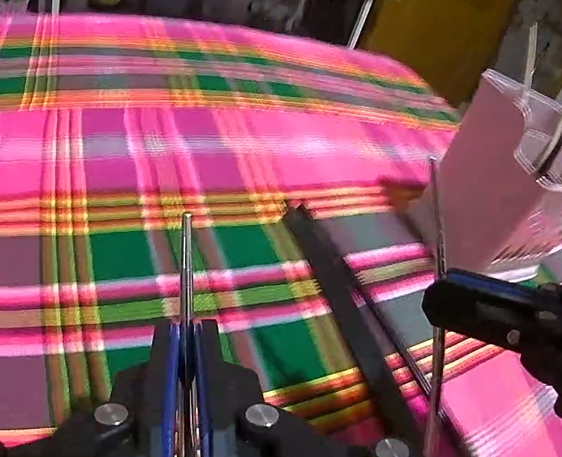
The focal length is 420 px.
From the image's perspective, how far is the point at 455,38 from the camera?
5.546 feet

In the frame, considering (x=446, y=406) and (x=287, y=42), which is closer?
(x=446, y=406)

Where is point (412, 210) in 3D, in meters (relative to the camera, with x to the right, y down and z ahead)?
(0.119, -0.015, 0.363)

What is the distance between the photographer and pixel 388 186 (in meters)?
0.373

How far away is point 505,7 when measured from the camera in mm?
1665

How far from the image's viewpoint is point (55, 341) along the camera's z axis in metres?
0.176

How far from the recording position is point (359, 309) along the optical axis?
26.0 centimetres

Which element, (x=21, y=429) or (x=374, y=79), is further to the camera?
(x=374, y=79)

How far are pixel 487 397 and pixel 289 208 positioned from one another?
19.9 cm

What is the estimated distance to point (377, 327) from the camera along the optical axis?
258mm

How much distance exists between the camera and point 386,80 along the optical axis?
0.605 m

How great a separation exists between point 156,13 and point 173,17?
67 mm

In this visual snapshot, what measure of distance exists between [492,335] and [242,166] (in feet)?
0.756

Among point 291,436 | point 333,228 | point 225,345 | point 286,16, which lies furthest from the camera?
point 286,16

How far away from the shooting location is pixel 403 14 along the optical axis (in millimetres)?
1481

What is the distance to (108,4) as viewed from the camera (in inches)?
48.24

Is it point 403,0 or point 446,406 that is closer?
point 446,406

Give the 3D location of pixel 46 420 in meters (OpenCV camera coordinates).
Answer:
(-0.099, 0.087, 0.150)

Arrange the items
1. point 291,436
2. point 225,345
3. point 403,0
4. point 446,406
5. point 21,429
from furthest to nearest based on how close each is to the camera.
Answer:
1. point 403,0
2. point 446,406
3. point 225,345
4. point 21,429
5. point 291,436

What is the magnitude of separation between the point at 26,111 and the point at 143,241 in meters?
0.161

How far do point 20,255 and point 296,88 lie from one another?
347 mm

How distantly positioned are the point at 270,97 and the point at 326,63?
194mm

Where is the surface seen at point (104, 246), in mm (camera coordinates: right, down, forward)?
(-100, 11, 224)
